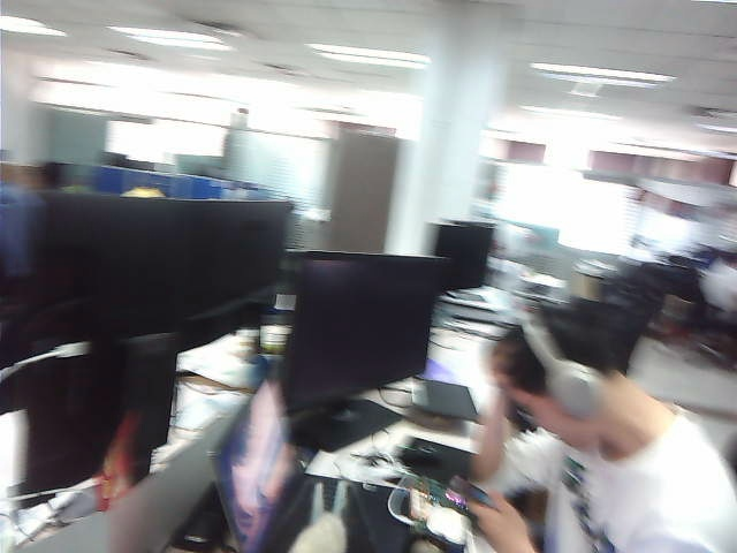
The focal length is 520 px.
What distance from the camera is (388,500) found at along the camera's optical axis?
1.15 m

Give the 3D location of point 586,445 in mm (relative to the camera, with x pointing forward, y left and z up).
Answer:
(1010, -400, -322)

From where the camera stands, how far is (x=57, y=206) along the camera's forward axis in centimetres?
84.7

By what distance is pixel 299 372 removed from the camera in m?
1.23

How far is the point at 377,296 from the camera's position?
1415 mm

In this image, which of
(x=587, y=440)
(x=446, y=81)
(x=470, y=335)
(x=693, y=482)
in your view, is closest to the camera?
(x=693, y=482)

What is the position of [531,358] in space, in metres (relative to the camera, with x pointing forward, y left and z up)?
(0.980, -0.287, -0.152)

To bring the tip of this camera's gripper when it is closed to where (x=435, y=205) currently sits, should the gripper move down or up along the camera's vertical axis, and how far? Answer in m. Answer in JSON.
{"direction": "up", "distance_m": 0.580}

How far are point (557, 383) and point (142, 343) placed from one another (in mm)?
765

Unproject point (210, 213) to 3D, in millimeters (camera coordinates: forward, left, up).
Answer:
(1183, 380, 145)

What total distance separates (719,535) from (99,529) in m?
0.90

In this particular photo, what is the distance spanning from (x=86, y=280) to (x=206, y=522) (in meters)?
0.50

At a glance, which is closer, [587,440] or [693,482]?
[693,482]

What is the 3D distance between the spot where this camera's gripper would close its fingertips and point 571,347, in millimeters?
941

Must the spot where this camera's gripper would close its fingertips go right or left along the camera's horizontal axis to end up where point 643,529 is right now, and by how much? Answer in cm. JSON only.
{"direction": "right", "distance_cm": 44.2}

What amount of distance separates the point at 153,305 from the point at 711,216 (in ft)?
18.55

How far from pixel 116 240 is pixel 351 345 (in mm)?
633

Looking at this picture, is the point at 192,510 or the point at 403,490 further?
the point at 403,490

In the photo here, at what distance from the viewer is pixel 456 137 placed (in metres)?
3.84

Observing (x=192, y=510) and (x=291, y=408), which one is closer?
(x=192, y=510)

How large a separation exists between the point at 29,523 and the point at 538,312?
0.99 metres

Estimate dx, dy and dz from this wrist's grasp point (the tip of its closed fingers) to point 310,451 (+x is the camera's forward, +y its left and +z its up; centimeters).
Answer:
(123.7, 16.4, -40.3)

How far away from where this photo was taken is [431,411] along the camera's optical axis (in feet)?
5.11

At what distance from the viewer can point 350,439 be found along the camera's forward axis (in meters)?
1.41

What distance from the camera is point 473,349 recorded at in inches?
94.65

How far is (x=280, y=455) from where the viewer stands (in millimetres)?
1107

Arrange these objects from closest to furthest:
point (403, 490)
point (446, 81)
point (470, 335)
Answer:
point (403, 490), point (470, 335), point (446, 81)
